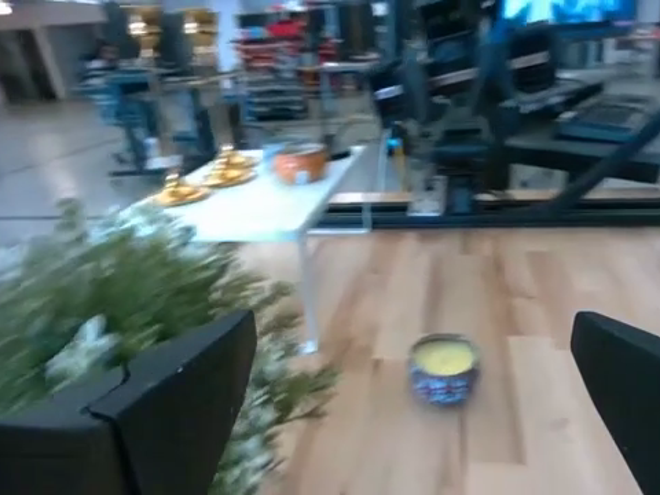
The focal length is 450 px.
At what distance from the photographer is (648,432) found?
2.99 inches

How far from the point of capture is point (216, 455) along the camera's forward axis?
0.296 ft

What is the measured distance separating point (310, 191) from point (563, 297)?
32.3cm

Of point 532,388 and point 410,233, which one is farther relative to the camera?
point 410,233

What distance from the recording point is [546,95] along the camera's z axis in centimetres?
45.0

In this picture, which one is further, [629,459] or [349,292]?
[349,292]

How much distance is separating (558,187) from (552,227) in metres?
0.062

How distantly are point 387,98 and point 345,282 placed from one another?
0.804ft

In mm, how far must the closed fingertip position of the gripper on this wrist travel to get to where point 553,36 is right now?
441

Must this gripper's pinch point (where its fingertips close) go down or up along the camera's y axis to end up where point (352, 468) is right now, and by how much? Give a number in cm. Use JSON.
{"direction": "down", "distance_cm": 15.2}

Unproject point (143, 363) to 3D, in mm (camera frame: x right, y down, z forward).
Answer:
(-32, 20, 79)

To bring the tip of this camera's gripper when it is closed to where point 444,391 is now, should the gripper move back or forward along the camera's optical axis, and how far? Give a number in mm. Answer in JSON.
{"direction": "forward", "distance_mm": 276}

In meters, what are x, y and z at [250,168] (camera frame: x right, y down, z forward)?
(-0.107, -0.109, 0.627)

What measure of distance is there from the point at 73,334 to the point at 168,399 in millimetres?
170

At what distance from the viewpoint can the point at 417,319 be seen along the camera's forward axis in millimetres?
510

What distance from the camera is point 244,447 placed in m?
0.199

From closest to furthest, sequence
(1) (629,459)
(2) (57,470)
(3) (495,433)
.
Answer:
(2) (57,470)
(1) (629,459)
(3) (495,433)

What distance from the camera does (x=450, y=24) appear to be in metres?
0.435

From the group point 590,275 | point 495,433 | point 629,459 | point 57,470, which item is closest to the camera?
point 57,470

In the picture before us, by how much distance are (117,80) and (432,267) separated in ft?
10.159

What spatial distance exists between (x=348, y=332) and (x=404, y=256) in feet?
0.587

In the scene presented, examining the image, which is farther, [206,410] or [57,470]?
[206,410]

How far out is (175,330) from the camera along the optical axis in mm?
228

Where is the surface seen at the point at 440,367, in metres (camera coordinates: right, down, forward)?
(0.104, 0.113, 0.407)

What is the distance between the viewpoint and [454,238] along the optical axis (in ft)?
2.189

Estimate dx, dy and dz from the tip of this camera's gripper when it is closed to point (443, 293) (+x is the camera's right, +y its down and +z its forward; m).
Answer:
(0.121, 0.038, 0.439)

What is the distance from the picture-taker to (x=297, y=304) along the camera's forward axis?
56.9 cm
